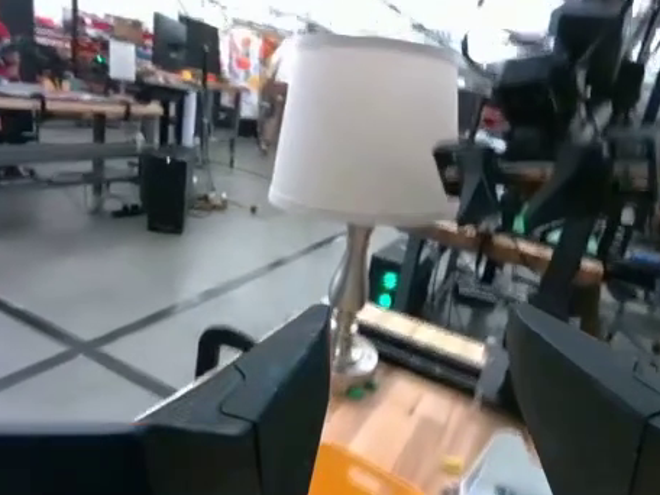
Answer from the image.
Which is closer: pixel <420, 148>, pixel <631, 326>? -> pixel <420, 148>
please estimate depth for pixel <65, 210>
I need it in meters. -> 3.77
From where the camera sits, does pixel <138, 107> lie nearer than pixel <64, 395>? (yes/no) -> No.
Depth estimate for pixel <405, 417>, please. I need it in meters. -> 0.64
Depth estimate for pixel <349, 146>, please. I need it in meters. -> 0.52
